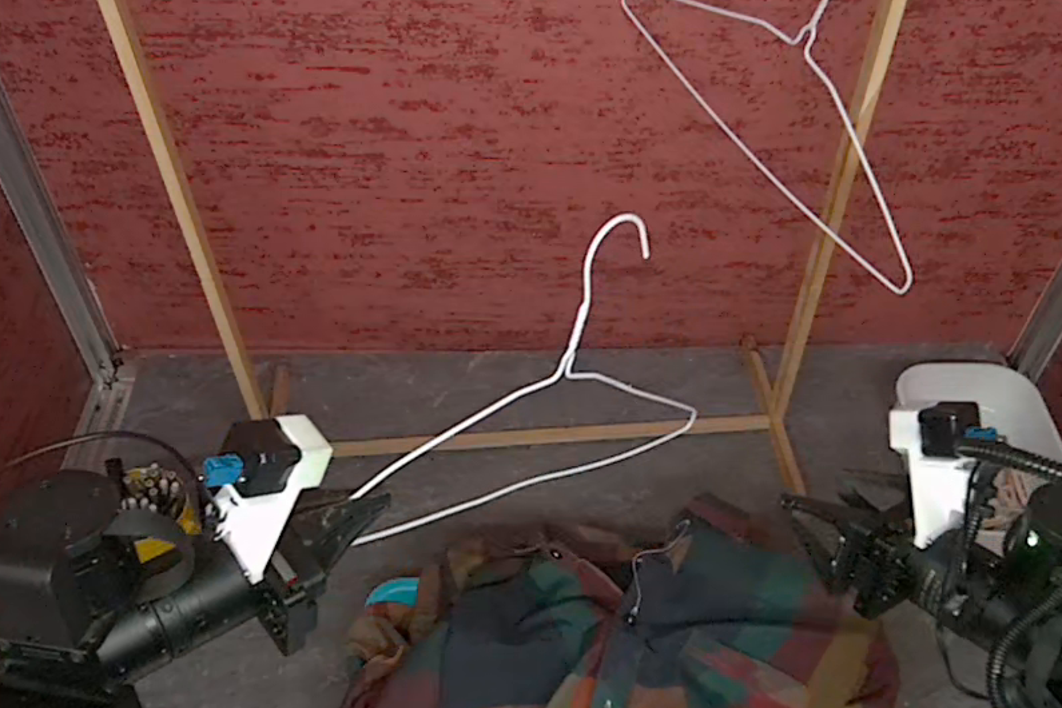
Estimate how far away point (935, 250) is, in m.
1.133
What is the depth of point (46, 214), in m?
1.079
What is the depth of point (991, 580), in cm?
60.5
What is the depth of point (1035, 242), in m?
1.130
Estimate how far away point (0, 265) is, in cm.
103.8
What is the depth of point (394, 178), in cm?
105.3
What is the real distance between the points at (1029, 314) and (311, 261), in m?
0.889
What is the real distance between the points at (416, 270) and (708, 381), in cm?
38.6
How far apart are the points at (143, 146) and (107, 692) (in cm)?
49.3
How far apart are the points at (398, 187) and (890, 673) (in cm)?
69.5
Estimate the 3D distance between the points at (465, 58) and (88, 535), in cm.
67.2
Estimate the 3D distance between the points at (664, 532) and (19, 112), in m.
0.791
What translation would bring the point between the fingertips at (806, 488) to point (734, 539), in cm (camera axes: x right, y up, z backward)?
-3.8, -4.4, -7.1
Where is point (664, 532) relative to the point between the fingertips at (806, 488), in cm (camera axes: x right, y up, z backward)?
-9.2, -4.1, -9.7
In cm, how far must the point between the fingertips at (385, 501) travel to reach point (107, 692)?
19.9
